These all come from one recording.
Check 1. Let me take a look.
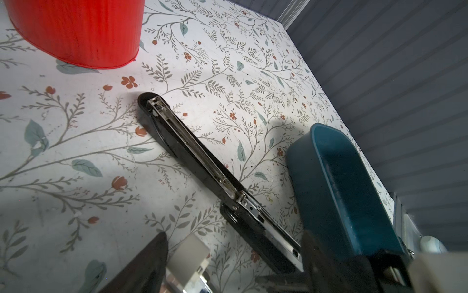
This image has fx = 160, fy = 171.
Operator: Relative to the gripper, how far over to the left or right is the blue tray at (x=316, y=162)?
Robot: Right: 119 millimetres.
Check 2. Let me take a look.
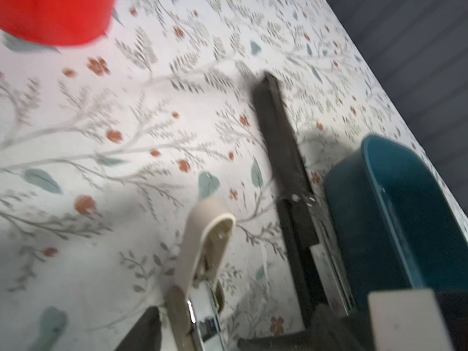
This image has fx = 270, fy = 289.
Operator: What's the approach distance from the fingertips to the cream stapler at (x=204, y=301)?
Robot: Approx. 52 millimetres.
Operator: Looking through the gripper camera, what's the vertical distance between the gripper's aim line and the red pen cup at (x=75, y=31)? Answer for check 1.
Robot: Up: 107 millimetres.
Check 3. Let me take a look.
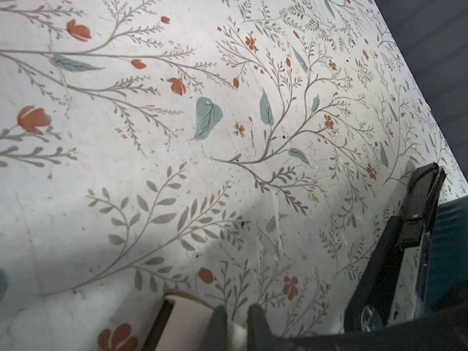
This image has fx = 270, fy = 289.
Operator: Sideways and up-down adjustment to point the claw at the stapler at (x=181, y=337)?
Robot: Left: 20 millimetres, down: 9 millimetres.
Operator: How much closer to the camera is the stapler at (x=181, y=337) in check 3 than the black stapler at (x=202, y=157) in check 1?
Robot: 74 millimetres.
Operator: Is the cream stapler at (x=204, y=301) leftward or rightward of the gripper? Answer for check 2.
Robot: Left.
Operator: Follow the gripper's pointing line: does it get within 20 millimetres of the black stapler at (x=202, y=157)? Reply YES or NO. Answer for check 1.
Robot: NO.
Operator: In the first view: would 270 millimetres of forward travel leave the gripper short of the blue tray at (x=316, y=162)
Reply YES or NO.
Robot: NO.
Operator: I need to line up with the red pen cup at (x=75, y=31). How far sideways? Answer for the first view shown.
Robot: Left: 134 millimetres.
